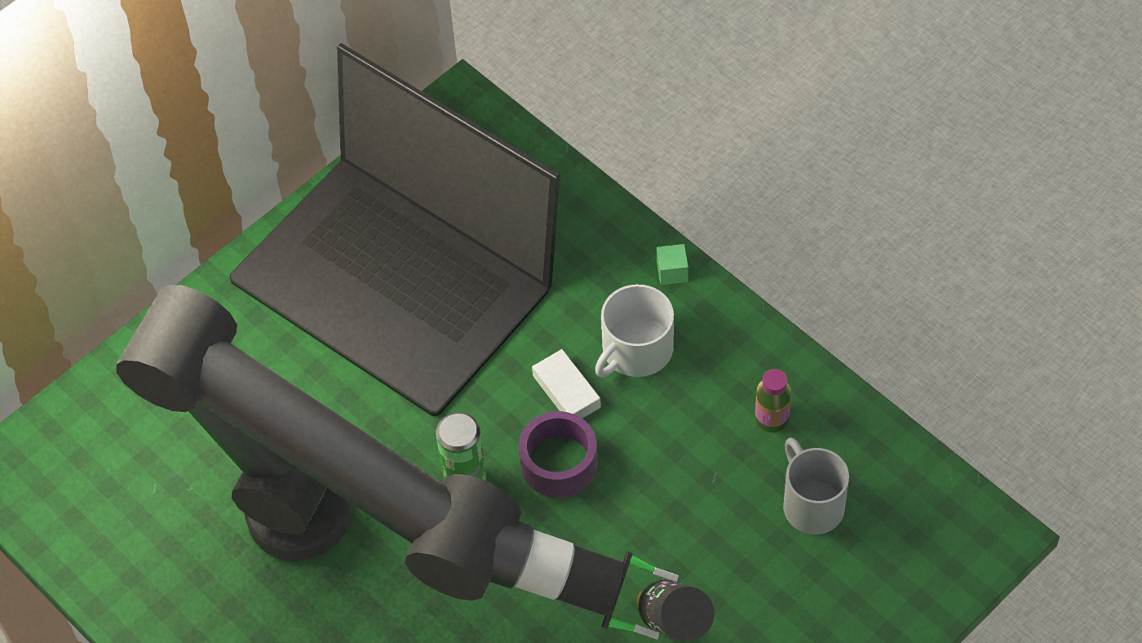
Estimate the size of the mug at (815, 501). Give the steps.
Real span ≈ 10.4 cm
Edges: (814, 534), (817, 448)
Span in the image = √((817 − 814)² + (534 − 448)²) = 86 px
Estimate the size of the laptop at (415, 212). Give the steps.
Real span ≈ 35.0 cm
Edges: (333, 350), (471, 121)
Span in the image = √((471 − 333)² + (350 − 121)²) = 267 px
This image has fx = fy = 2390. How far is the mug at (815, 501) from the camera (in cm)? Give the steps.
Distance = focal length × real span / span in the image = 2390 × 10.4 / 86 = 289.0 cm
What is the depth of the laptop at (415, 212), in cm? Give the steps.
Distance = focal length × real span / span in the image = 2390 × 35.0 / 267 = 313.3 cm
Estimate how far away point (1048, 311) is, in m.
4.046
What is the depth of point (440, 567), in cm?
267.2
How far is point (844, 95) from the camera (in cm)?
430.1
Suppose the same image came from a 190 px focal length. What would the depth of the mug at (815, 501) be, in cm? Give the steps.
Distance = focal length × real span / span in the image = 190 × 10.4 / 86 = 23.0 cm
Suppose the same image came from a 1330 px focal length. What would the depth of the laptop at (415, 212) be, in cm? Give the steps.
Distance = focal length × real span / span in the image = 1330 × 35.0 / 267 = 174.3 cm
